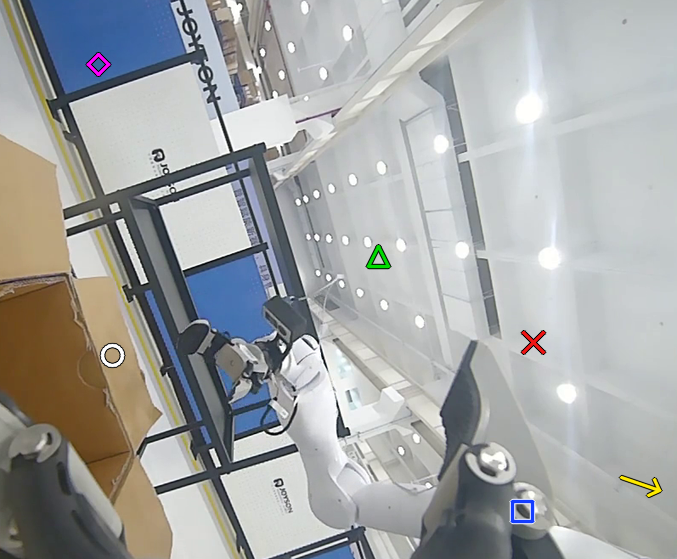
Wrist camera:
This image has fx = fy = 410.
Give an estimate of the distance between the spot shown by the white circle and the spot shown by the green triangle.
It comes to 6.80 meters.
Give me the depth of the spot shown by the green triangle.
7.19 meters, roughly.
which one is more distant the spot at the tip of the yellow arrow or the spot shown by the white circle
It's the spot at the tip of the yellow arrow.
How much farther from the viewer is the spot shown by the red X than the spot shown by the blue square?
by 5.32 meters
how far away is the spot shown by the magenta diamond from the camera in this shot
It's 2.68 meters away.
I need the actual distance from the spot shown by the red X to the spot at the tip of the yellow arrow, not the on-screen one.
About 2.03 meters.
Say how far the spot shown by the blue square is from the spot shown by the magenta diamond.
It comes to 3.45 meters.
